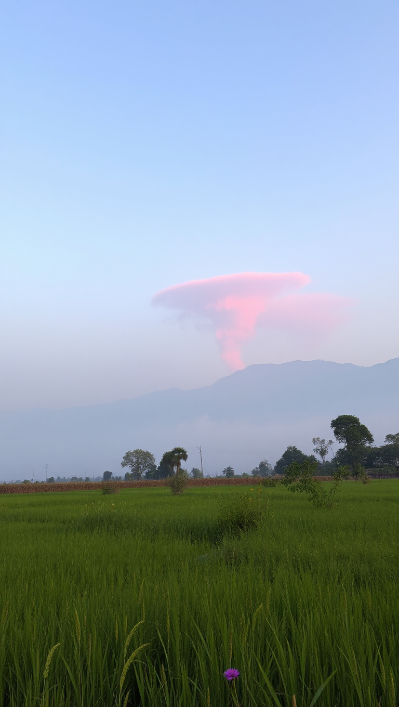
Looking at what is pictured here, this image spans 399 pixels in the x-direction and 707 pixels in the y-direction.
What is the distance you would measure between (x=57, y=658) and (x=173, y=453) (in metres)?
69.5

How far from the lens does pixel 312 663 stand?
2.12m

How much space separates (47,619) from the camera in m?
3.22

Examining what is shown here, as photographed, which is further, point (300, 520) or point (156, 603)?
point (300, 520)

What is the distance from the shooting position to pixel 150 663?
7.01 ft

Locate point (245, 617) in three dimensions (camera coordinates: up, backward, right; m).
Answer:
(-1.90, -2.85, 0.33)

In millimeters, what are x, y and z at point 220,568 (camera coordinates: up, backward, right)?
(-2585, -4754, 253)

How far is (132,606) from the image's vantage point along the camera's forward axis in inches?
118

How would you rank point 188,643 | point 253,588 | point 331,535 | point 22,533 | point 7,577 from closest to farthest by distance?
point 188,643
point 253,588
point 7,577
point 331,535
point 22,533

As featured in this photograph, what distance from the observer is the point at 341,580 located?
4129mm

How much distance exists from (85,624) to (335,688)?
59.1 inches

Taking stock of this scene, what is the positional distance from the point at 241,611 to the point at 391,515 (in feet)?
32.5

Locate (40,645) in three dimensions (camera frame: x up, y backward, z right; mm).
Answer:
(-1948, -2641, -1058)

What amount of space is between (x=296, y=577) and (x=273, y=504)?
13.8 meters

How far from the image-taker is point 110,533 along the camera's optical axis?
948cm

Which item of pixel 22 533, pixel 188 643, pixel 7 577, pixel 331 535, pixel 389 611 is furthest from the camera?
pixel 22 533

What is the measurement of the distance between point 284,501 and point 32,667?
1751cm

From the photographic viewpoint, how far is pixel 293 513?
40.4ft

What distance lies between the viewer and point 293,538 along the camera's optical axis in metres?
7.31

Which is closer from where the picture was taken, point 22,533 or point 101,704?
point 101,704

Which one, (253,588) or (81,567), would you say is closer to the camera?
(253,588)

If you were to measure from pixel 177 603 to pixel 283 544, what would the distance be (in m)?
4.10

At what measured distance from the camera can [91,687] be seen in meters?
2.17
